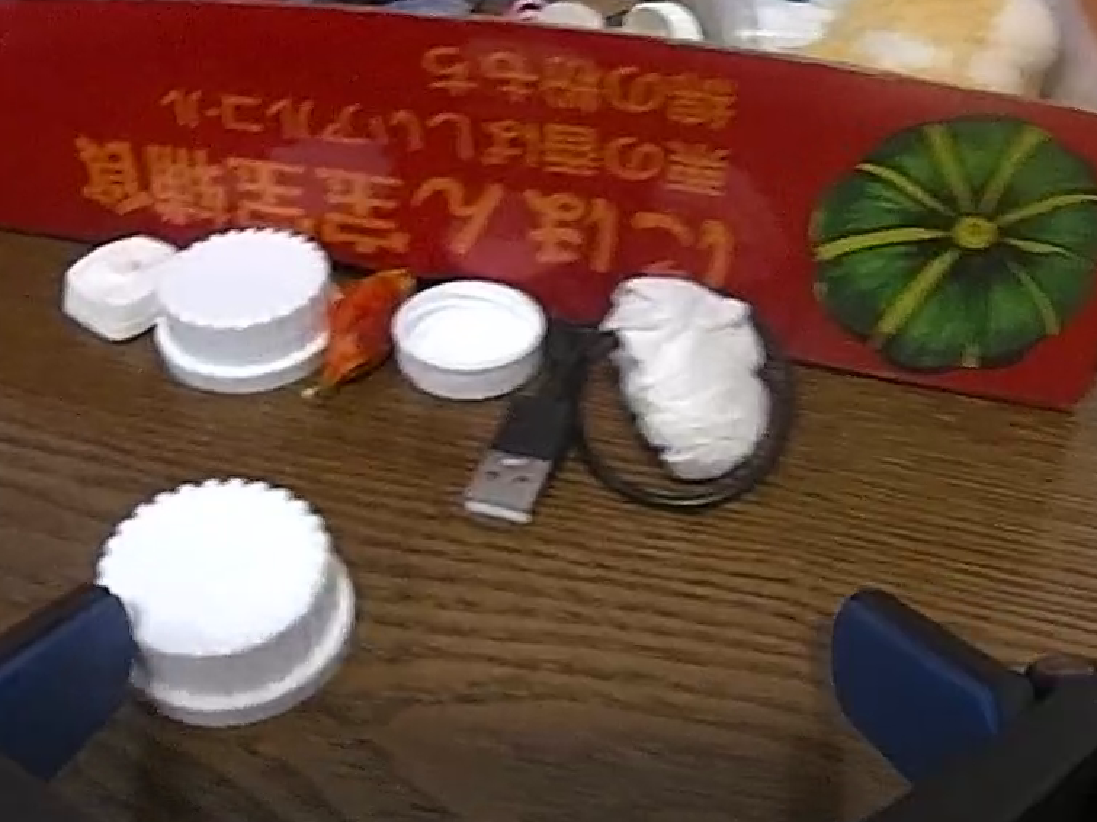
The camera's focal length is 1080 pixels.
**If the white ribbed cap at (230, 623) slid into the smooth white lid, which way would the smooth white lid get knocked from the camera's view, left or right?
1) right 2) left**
1) right

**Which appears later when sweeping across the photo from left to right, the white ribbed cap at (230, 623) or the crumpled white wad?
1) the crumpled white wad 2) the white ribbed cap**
1) the crumpled white wad

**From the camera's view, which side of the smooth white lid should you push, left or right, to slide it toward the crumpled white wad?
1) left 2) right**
1) left

